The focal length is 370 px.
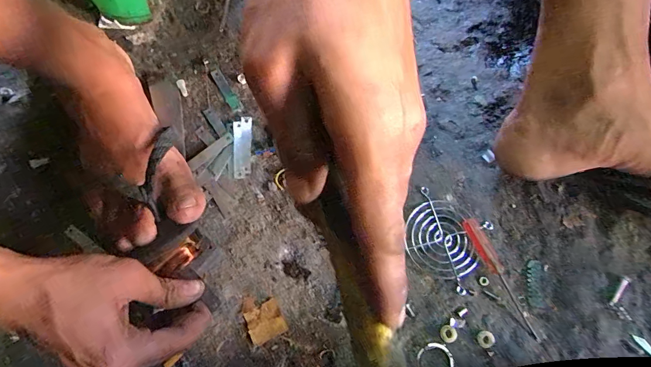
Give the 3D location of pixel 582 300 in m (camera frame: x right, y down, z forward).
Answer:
(0.241, 0.109, 0.347)

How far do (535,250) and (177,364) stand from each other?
0.349 metres

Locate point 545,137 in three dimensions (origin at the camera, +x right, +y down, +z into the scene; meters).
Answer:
(0.197, -0.041, 0.334)

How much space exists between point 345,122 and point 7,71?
513mm

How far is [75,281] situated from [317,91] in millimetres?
224

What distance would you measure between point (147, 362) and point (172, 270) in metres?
0.079

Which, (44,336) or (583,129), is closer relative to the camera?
(44,336)

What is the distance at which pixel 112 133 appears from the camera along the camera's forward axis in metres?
0.338

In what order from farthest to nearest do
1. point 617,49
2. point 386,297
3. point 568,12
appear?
1. point 568,12
2. point 617,49
3. point 386,297

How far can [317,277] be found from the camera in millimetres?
353

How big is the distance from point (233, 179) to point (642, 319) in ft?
1.350

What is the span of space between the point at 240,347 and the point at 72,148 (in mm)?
262

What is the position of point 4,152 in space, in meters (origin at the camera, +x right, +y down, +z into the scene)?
(-0.354, -0.035, 0.412)

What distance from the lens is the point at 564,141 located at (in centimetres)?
32.5

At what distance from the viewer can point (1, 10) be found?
24.4cm

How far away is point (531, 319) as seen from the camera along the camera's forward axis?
0.341 metres

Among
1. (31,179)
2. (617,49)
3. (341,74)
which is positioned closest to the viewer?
(341,74)

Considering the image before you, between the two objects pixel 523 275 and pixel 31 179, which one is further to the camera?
pixel 31 179

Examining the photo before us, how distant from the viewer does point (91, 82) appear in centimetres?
32.2

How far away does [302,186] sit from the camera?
17.5 cm

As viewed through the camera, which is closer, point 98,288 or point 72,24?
point 98,288

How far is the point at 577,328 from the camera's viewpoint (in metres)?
0.339

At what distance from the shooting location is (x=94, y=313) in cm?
24.7
